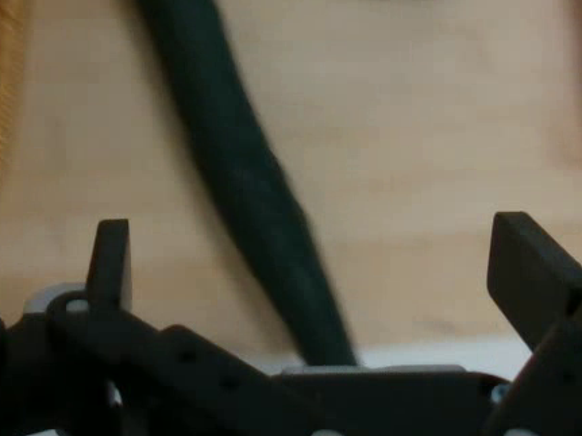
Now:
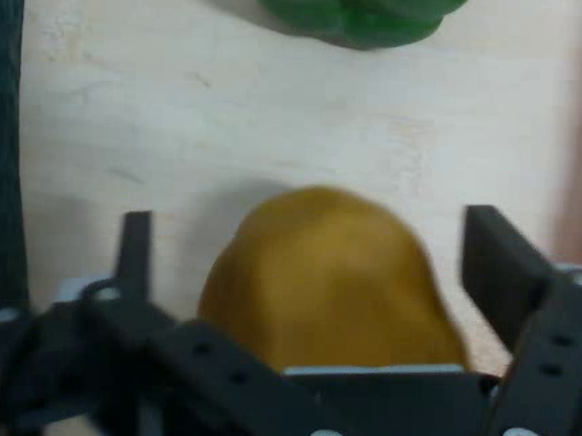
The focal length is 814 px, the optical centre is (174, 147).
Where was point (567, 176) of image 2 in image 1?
[572, 33]
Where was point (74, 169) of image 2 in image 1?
[274, 105]
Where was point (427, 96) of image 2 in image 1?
[473, 8]
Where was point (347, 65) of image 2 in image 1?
[418, 2]
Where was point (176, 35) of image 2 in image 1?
[308, 12]
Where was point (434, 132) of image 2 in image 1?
[484, 28]
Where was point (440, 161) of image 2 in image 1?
[493, 43]
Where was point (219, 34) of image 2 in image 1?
[334, 4]
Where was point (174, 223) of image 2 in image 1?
[345, 120]
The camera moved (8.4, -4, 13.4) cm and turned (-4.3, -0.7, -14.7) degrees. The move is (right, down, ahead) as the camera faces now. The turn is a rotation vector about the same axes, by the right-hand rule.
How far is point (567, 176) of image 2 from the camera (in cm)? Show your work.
Match in image 1: (572, 33)
Lens distortion: small
Corrected for the turn = (572, 33) rotated by (4.3, 0.7, 14.7) degrees = (612, 78)
Disparity in y = 78 − 176 = -98 px
Pixels from centre = 78 − 147 = -69 px
Depth = (focal length × move down − pixels from centre × move ahead) ÷ disparity = (814 × (-4) − (-69) × 13.4) ÷ (-98) = (-3256 − (-924.6)) ÷ (-98) = -2331.4 ÷ (-98) = 23.8 cm
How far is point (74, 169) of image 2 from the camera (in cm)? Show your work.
Match in image 1: (274, 105)
Lens distortion: small
Corrected for the turn = (274, 105) rotated by (4.3, 0.7, 14.7) degrees = (300, 72)
Disparity in x = 300 − 74 = 226 px
Pixels from centre = 300 − 174 = 126 px
Depth = (focal length × move right − pixels from centre × move ahead) ÷ disparity = (814 × 8.4 − 126 × 13.4) ÷ 226 = (6837.6 − 1688.4) ÷ 226 = 5149.2 ÷ 226 = 22.8 cm
